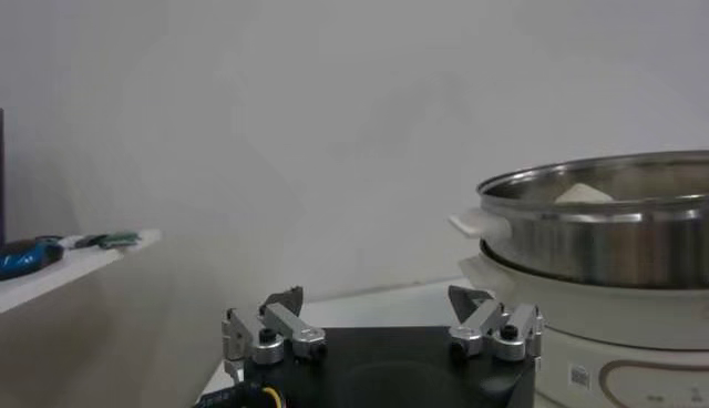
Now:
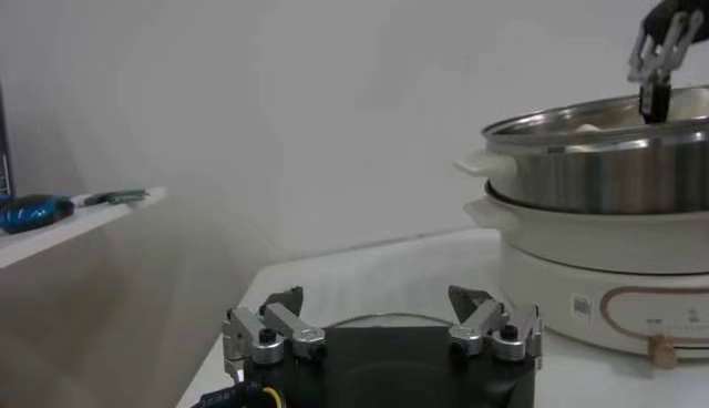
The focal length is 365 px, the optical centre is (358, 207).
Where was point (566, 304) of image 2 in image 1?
[564, 373]
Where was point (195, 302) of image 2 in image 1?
[182, 345]
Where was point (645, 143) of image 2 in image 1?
[638, 217]
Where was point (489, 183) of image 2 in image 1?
[483, 241]
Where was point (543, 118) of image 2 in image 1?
[536, 173]
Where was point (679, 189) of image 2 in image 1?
[674, 264]
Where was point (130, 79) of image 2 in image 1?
[132, 121]
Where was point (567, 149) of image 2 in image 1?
[561, 217]
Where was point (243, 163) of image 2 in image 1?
[239, 206]
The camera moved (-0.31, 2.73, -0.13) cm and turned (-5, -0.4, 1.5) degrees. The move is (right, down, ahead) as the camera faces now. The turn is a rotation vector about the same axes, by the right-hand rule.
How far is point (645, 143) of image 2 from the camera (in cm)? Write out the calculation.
Match in image 1: (638, 217)
Lens distortion: small
Corrected for the turn = (638, 217) rotated by (5, 0.4, -1.5) degrees = (642, 178)
Shift in y = 178 - 143 = 35 px
Pixels from centre = 178 - 207 = -29 px
Depth = (focal length * move down - pixels from centre * move ahead) / shift = (365 * 2.73 - (-29) * (-0.13)) / 35 = (996.45 - 3.77) / 35 = 992.68 / 35 = 28.4 cm
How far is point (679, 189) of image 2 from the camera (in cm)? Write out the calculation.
Match in image 1: (674, 264)
Lens distortion: small
Corrected for the turn = (674, 264) rotated by (5, 0.4, -1.5) degrees = (677, 224)
Shift in y = 224 - 189 = 35 px
Pixels from centre = 224 - 207 = 17 px
Depth = (focal length * move down - pixels from centre * move ahead) / shift = (365 * 2.73 - 17 * (-0.13)) / 35 = (996.45 - (-2.21)) / 35 = 998.66 / 35 = 28.5 cm
